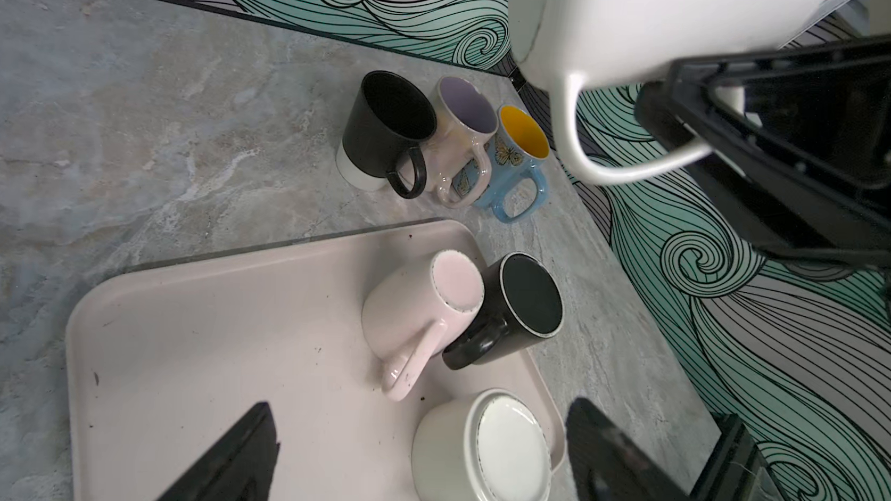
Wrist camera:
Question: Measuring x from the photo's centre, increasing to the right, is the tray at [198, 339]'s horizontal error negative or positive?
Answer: negative

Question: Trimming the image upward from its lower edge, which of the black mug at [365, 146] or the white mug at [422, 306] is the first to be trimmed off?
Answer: the white mug

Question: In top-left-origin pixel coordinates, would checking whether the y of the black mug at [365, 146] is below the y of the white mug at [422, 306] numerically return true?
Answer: yes

